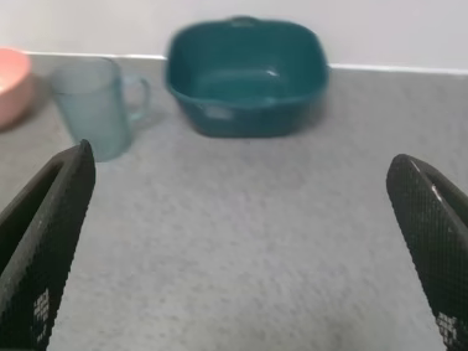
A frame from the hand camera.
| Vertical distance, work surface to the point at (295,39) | 69 mm |
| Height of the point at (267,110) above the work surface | 66 mm |
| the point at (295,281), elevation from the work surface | 0 mm |
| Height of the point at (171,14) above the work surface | 79 mm |
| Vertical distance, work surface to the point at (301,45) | 65 mm |
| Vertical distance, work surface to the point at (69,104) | 94 mm |
